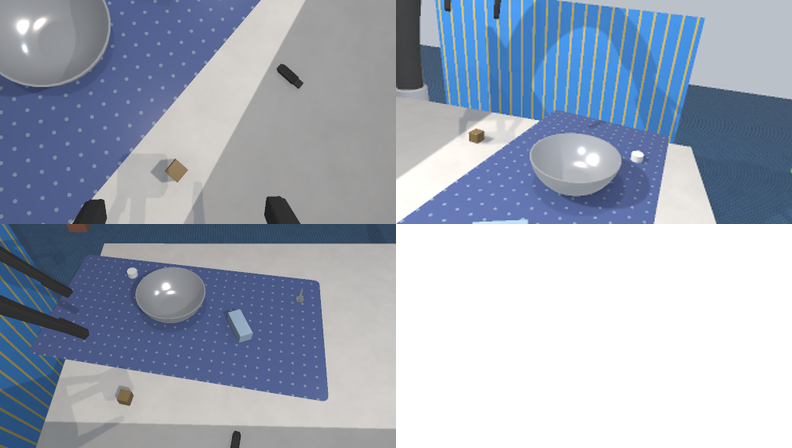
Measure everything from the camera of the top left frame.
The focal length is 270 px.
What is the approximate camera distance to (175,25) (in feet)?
1.399

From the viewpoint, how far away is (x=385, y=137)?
1.468ft

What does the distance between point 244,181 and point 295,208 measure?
8.9 centimetres

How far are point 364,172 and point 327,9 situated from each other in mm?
279

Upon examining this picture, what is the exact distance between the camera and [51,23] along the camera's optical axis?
1.304 ft

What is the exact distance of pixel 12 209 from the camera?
0.361m

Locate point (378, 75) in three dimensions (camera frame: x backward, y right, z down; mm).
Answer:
(-462, 309, -63)

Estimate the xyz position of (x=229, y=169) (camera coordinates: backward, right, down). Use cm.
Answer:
(-40.8, 4.8, 8.7)

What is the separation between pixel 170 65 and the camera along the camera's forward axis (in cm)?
41.7

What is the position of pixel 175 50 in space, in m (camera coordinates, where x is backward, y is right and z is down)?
(-0.421, -0.037, -0.099)

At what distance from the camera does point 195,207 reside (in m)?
0.393

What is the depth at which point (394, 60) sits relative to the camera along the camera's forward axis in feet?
1.540

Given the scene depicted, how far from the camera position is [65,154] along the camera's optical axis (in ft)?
1.245

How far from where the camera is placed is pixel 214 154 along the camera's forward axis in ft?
1.336
